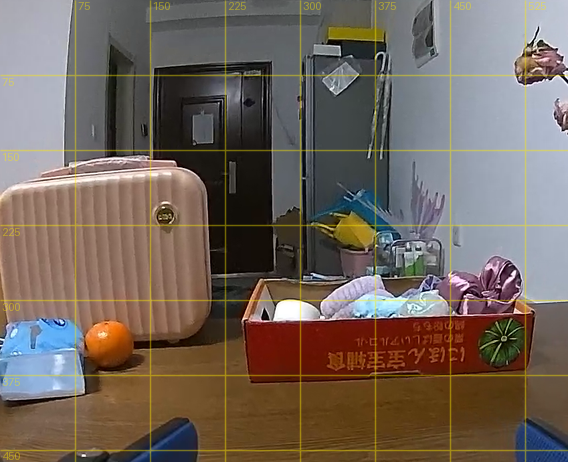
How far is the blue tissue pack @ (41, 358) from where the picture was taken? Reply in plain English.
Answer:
Estimated at 482 mm.
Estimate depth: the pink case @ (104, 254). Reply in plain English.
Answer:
635 mm, roughly.
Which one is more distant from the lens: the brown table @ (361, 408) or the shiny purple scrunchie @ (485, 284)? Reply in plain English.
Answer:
The shiny purple scrunchie is more distant.
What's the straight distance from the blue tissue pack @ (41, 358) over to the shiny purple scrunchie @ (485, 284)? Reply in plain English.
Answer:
519 mm
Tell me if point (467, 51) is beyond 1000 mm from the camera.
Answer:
yes
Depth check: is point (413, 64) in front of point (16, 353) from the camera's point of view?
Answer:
no
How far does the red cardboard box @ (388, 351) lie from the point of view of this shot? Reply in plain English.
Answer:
Around 515 mm.
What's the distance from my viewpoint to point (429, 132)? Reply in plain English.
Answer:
About 2397 mm from the camera.
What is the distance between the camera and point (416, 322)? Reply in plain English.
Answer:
Somewhere near 509 mm.
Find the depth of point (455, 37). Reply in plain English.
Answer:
It's 1994 mm away.
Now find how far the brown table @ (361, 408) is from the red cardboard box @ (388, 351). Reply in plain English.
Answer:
Best guess: 83 mm.
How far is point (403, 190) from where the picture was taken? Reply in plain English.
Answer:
Depth: 2912 mm.
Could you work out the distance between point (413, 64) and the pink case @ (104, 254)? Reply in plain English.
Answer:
~2394 mm
